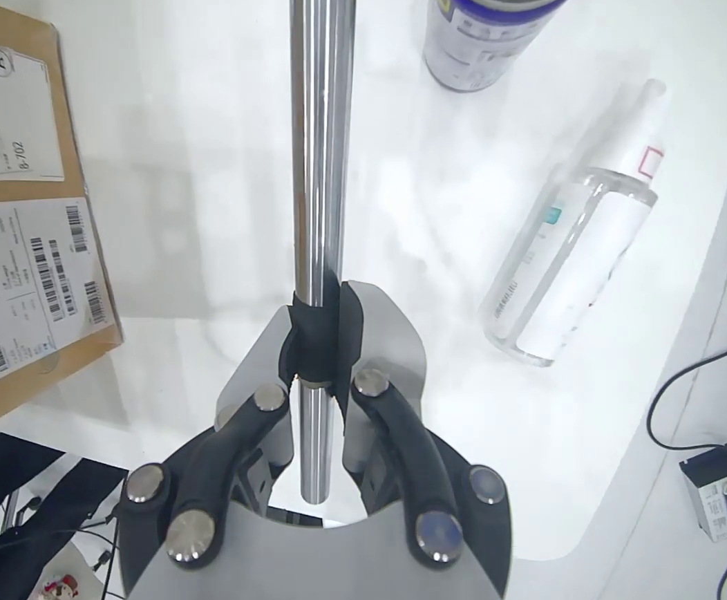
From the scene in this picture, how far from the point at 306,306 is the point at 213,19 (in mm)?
192

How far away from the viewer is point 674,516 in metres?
0.88

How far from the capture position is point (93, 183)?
222 millimetres

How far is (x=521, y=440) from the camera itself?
0.25 metres

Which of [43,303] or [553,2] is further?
[43,303]

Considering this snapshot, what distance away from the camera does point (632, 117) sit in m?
0.15

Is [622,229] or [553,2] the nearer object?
[553,2]

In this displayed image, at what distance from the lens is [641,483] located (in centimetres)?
86.0

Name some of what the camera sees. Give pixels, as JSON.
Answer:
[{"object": "small power box", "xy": [721, 491]}]

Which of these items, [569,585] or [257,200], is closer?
[257,200]

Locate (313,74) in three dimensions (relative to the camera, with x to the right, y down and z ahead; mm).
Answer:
(-12, -54, 77)

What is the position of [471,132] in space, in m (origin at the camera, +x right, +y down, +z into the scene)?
(0.058, -0.090, 0.184)

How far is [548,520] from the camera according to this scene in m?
0.27

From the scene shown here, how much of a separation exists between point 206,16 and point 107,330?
0.23 metres

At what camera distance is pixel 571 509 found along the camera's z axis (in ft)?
0.86

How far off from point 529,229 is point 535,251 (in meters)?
0.03

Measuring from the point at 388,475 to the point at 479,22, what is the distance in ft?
0.41

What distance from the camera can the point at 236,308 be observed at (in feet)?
0.80
